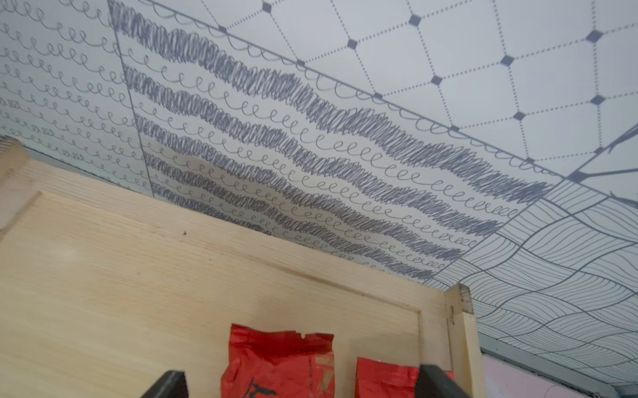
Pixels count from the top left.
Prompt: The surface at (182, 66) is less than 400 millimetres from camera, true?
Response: yes

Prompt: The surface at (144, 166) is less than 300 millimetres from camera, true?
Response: no

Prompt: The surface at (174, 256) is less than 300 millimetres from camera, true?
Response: yes

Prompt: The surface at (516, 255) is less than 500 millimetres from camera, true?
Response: yes

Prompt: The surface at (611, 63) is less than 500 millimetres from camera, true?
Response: yes

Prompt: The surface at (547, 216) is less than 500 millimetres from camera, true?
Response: yes

